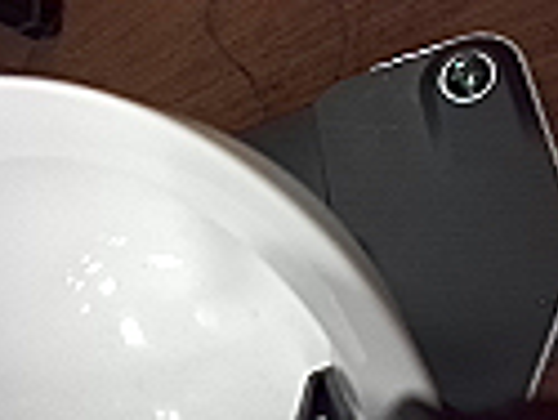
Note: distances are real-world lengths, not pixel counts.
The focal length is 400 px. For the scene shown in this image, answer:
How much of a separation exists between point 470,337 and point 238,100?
1.898 ft

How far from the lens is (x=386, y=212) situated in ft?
1.414

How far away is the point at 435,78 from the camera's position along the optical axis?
1.409 feet

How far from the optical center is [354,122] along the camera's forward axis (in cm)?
47.0

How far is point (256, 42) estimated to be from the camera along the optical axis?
30.16 inches

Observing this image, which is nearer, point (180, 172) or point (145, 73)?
point (180, 172)

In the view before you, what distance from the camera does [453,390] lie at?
36.4 cm

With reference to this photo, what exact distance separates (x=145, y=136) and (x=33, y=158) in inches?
1.96

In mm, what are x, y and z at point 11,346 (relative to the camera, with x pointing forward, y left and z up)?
(157, 101, -52)

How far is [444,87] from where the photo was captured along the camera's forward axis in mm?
418

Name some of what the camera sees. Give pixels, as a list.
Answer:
- white bowl (118,270)

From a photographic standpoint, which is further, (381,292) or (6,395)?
(6,395)

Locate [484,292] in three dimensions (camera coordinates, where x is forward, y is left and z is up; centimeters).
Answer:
(36.7, -19.1, -7.7)

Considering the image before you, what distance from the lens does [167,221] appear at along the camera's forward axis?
0.467ft

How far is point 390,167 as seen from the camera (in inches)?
17.22

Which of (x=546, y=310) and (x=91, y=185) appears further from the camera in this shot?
(x=546, y=310)

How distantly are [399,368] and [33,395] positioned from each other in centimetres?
14.1

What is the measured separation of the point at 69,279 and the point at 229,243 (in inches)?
2.56
